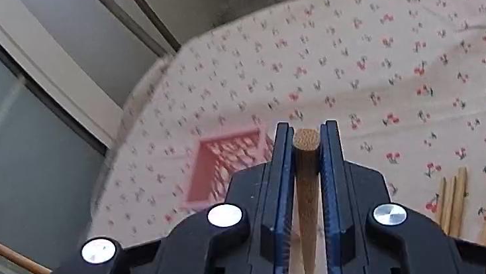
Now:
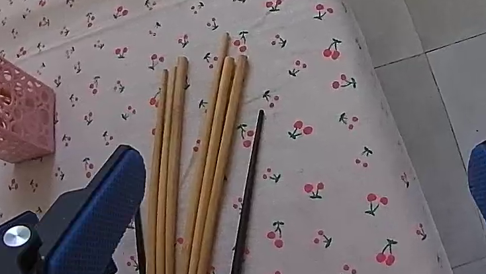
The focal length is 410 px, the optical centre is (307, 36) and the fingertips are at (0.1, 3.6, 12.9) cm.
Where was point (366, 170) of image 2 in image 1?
out of view
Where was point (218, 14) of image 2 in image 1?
out of view
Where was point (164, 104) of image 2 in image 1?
[442, 209]
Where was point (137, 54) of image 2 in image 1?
[411, 161]
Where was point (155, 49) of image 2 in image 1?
[432, 158]
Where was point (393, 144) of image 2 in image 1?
out of view
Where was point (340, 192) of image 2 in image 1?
out of view
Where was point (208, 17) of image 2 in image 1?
[485, 134]
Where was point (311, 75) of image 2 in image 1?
out of view
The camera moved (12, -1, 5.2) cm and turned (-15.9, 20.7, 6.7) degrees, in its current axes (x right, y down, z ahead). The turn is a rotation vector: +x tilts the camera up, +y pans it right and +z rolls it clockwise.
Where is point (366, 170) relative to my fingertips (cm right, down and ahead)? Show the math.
Match in image 1: out of view, so can't triangulate
Depth ~ 26.4 cm
Right of the camera ~ 4.0 cm
Down from the camera ~ 9.1 cm
Offset = (right, down, depth) - fingertips = (4.0, 9.1, 26.4) - (0.1, 3.6, 12.9) = (3.9, 5.5, 13.5) cm
If I closed now, would that point be between the fingertips? no
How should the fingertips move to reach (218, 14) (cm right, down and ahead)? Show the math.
Match in image 1: out of view, so can't triangulate
Depth ~ 34.9 cm
Right of the camera = (x - centre x) * depth / focal length = (218 - 307) * 34.9 / 410 = -7.6 cm
Down from the camera = (y - centre y) * depth / focal length = (14 - 36) * 34.9 / 410 = -1.9 cm
Offset = (right, down, depth) - fingertips = (-7.6, -1.9, 34.9) - (0.1, 3.6, 12.9) = (-7.7, -5.5, 22.0) cm
If I closed now, would that point be between the fingertips? no
